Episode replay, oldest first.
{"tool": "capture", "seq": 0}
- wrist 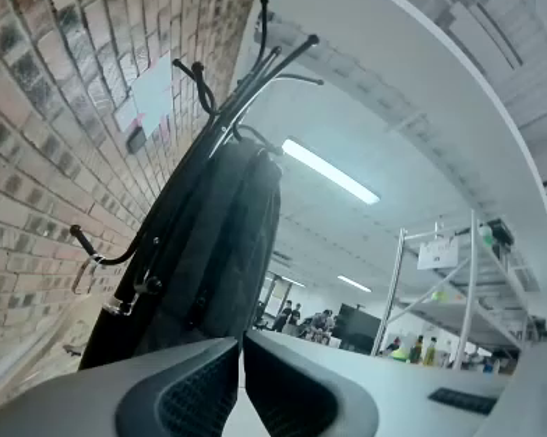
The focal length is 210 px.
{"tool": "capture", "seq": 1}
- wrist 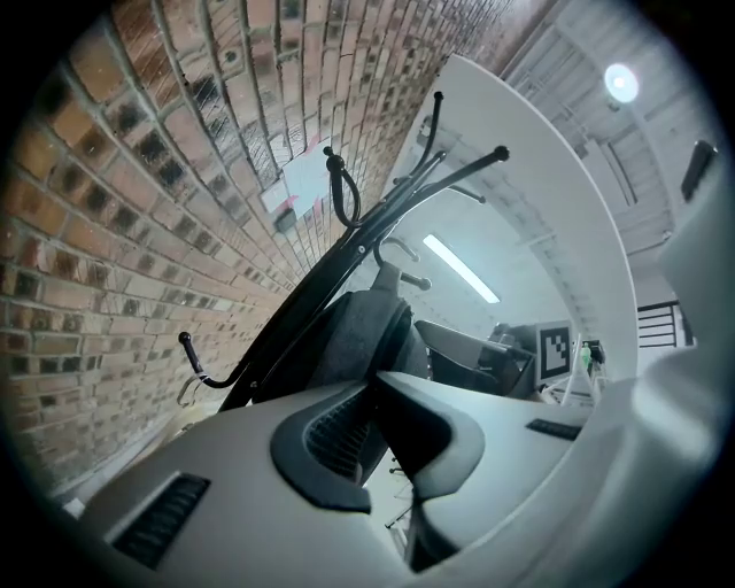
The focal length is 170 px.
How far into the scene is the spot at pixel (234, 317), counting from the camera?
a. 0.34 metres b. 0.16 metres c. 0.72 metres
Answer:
c
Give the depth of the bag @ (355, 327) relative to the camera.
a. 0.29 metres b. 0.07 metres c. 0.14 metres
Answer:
c
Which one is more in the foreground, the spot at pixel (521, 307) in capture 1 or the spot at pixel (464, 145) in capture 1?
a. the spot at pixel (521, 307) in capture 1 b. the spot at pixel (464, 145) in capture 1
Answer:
b
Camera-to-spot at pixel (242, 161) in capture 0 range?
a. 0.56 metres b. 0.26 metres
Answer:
b
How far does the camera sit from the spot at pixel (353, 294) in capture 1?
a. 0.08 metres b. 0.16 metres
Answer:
b
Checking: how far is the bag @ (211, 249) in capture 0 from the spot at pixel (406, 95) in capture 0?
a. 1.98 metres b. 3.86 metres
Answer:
a
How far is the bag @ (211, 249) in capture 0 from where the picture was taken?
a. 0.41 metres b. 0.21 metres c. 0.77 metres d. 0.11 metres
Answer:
b
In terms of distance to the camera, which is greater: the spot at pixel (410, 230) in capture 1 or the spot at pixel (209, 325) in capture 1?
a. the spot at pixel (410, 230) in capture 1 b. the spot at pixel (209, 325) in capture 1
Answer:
a
